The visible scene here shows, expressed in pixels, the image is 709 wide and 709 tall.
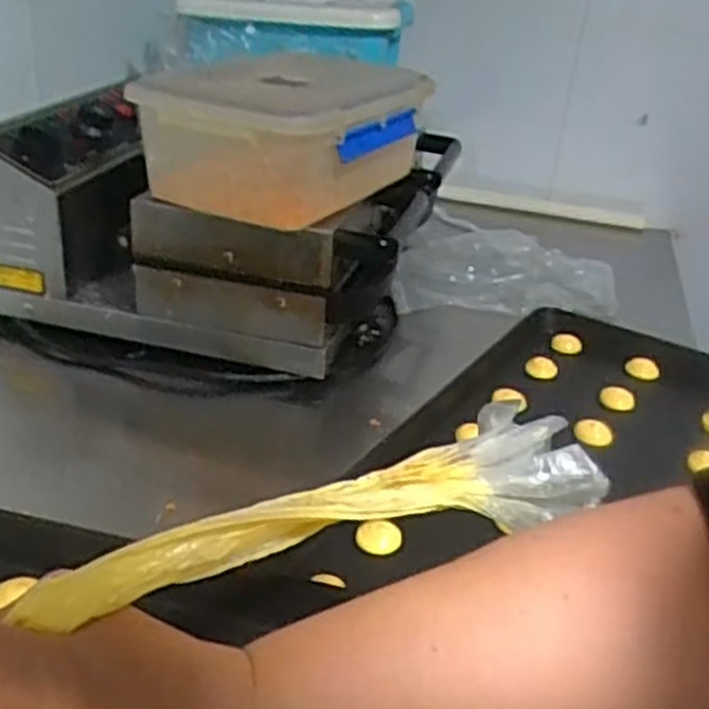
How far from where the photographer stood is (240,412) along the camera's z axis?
0.888 meters

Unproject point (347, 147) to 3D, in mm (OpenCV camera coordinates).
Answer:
(-7, -198, 799)

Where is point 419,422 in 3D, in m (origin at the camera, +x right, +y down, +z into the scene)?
(0.063, 0.066, 0.819)

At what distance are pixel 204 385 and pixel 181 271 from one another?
0.121 m

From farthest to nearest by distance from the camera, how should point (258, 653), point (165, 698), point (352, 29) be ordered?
point (352, 29), point (258, 653), point (165, 698)

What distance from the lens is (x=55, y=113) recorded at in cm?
92.2

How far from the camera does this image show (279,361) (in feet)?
2.894

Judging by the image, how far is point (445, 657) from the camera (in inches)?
11.57

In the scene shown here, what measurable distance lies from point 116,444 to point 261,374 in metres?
0.194

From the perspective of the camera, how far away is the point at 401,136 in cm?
89.0

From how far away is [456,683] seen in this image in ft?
0.953

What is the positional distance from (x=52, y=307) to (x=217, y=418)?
0.229m

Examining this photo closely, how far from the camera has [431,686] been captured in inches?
11.41

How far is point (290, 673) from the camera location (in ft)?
0.942

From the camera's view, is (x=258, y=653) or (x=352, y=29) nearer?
(x=258, y=653)

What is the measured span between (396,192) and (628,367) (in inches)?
13.09

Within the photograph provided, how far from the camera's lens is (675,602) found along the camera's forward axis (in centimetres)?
30.0

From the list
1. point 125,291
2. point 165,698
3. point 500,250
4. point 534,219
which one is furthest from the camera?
point 534,219

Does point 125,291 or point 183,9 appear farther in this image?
point 183,9

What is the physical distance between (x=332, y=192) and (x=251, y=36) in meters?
0.348

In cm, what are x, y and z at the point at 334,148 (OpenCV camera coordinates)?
(-1.9, -19.3, 78.5)

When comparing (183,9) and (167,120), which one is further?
(183,9)

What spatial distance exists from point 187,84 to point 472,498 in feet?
1.813
